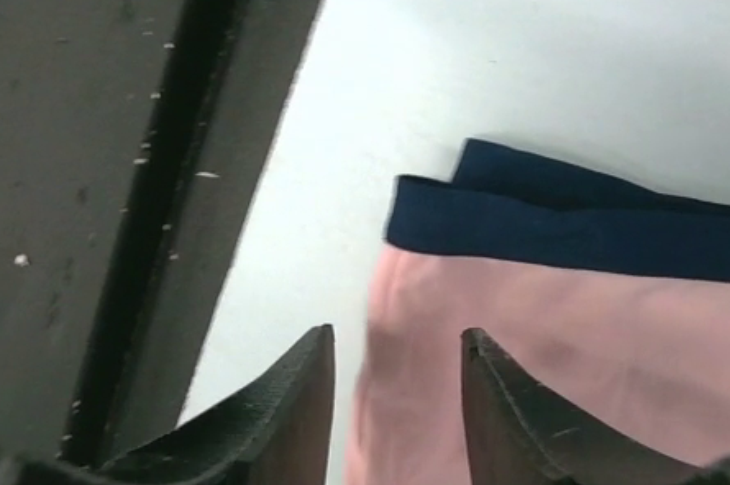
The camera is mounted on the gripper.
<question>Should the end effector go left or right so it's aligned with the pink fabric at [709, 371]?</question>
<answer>right</answer>
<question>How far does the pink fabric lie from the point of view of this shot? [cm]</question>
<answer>roughly 16.0 centimeters</answer>
